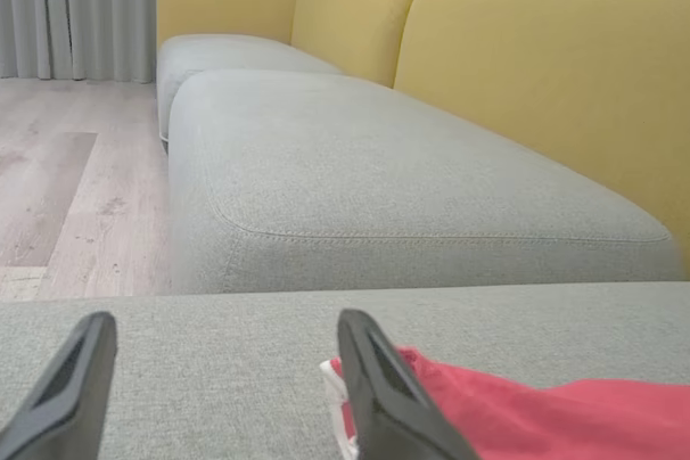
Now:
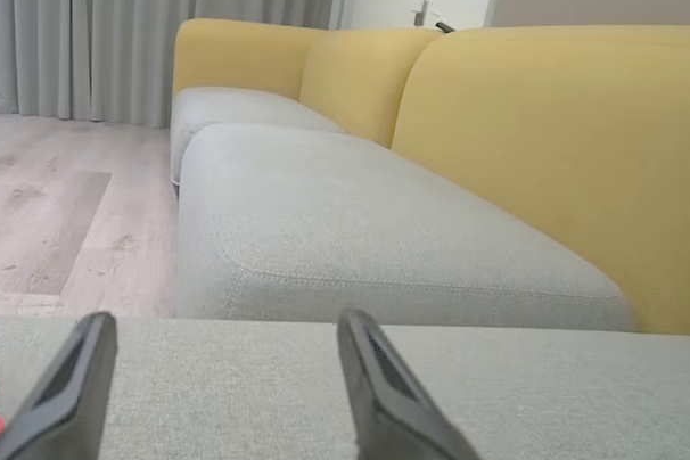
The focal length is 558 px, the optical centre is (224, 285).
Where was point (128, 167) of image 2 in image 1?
[114, 126]
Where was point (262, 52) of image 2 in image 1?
out of view
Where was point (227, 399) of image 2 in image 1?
[233, 409]
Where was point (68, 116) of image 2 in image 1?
[49, 76]
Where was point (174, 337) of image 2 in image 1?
[162, 324]
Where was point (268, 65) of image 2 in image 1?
[256, 8]
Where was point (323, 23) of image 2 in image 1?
out of view
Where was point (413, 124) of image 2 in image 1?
[418, 60]
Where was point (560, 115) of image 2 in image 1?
[589, 37]
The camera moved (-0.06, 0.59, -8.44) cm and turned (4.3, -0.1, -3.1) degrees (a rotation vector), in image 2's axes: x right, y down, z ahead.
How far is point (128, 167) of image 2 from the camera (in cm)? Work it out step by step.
Match in image 1: (114, 126)
Lens distortion: small
Corrected for the turn = (114, 126) rotated by (-4.3, 0.1, 3.1) degrees = (125, 165)
Parallax in x = 125 − 128 = -3 px, too small to triangulate
Depth by eye ≈ 242.6 cm
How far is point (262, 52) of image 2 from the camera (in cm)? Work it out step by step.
Match in image 1: out of view, so can't triangulate
Depth by eye ≈ 269.8 cm
